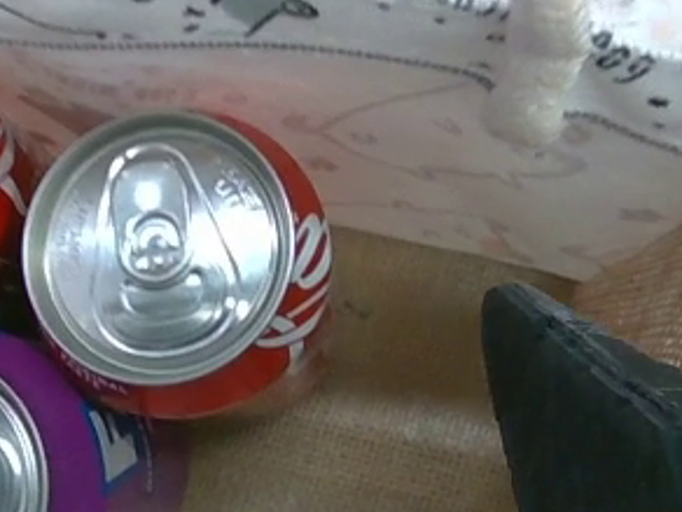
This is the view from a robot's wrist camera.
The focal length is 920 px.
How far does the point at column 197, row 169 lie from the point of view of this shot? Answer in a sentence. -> It's about 17.8 cm away.
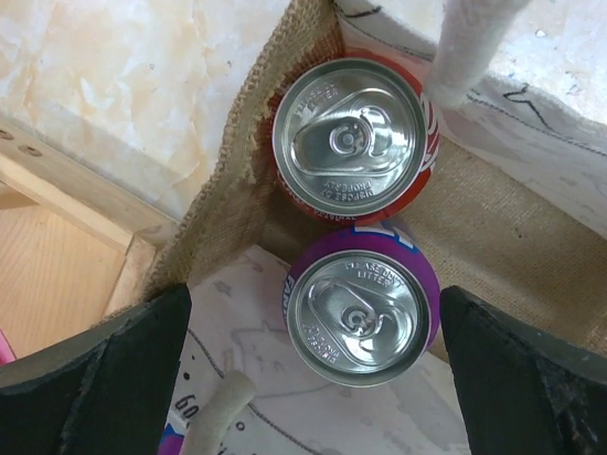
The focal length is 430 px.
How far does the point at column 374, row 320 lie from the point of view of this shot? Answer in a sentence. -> It's about 15.9 cm away.
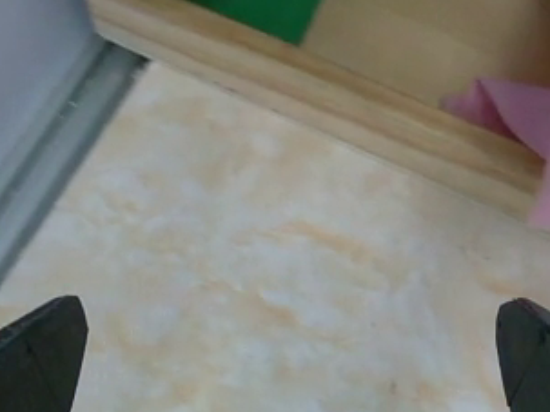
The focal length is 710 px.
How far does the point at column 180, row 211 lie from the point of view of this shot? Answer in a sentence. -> It's about 40.1 cm away.
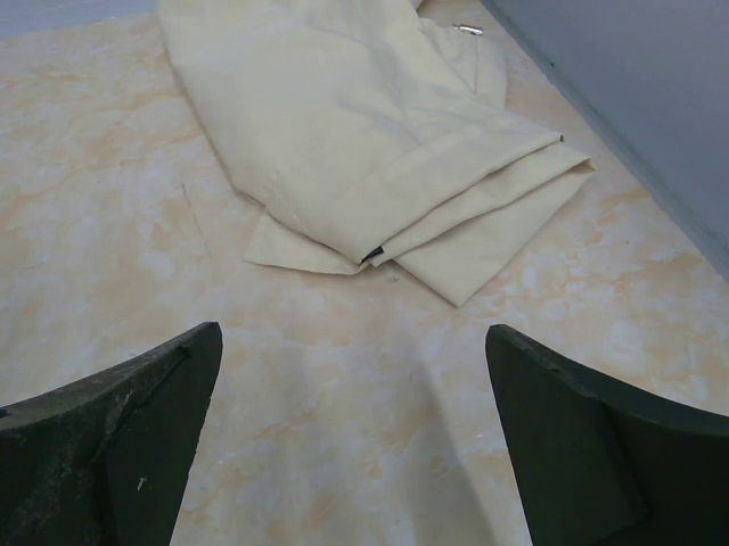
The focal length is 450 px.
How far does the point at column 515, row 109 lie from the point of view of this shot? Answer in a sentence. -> It's about 31.9 cm away.
